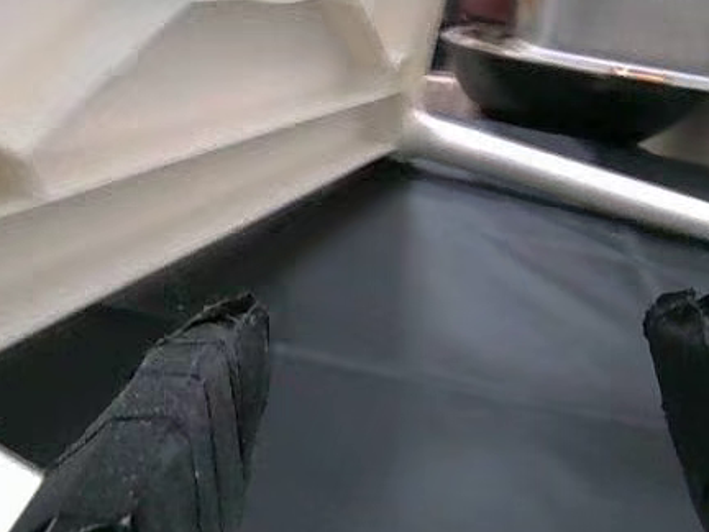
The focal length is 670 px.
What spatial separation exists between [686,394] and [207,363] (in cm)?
6.5

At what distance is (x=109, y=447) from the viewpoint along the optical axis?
0.068 m

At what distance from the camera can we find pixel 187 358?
0.082 meters

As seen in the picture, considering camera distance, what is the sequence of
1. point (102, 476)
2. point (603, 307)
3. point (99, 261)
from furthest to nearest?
point (603, 307)
point (99, 261)
point (102, 476)

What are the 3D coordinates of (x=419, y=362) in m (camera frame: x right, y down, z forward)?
(0.028, 0.041, 0.281)

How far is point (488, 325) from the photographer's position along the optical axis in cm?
31.2

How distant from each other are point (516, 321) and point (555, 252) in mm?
97

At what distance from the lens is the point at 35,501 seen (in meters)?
0.065

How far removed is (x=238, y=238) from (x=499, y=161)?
0.209 m

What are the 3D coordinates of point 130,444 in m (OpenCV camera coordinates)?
(-0.023, 0.018, 0.069)

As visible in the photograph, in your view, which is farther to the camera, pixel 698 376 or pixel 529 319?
pixel 529 319

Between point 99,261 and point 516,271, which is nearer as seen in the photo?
point 99,261

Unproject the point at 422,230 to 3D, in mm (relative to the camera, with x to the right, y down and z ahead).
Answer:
(41, -21, 392)

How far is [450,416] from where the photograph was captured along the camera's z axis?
0.252 metres

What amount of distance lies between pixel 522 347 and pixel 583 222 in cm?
18.5

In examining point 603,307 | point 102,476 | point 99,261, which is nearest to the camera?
point 102,476

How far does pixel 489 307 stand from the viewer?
32.7 centimetres

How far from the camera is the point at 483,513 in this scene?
0.693 ft

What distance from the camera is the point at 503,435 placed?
9.72 inches

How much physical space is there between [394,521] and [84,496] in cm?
15.7

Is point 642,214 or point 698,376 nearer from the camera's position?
point 698,376

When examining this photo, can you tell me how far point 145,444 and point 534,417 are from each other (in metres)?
0.216

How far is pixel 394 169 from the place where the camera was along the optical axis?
1.563ft
